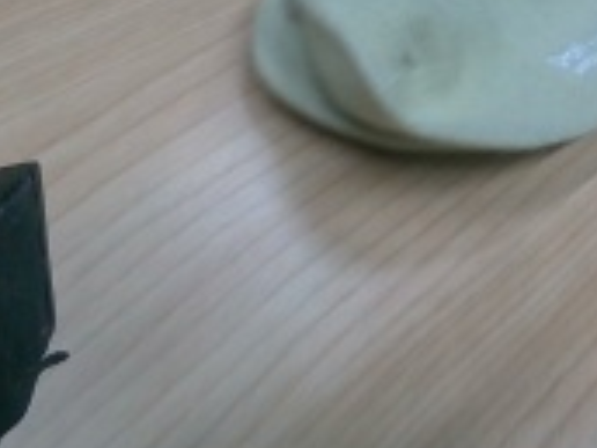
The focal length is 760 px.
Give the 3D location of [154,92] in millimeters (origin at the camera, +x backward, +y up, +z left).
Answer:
(-171, 30, 33)

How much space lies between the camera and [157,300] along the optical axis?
144mm

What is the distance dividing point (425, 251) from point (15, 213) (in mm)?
93

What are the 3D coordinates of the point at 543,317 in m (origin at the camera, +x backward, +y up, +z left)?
(-0.154, -0.019, -0.050)

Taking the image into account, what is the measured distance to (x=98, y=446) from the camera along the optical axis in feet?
0.421

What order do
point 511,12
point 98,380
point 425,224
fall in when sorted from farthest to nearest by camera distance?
point 511,12
point 425,224
point 98,380

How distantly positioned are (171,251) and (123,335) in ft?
0.064

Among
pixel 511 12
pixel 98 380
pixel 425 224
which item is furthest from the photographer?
pixel 511 12

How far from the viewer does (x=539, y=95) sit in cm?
17.8

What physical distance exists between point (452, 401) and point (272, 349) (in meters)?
0.035

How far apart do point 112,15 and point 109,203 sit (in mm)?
55

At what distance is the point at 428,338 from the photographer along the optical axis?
148 millimetres

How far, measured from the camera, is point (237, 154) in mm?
165

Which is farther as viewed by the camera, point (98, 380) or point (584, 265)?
point (584, 265)

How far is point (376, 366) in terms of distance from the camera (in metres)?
0.143

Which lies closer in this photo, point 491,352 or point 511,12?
point 491,352

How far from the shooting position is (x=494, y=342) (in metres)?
0.150

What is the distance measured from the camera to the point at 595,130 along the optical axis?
185mm

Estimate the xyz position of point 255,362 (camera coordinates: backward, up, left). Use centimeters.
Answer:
(-14.0, -2.5, 0.8)

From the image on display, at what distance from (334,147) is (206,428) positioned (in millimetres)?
69

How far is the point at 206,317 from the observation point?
0.143m

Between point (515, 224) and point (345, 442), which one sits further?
point (515, 224)

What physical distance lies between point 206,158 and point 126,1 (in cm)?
5.2
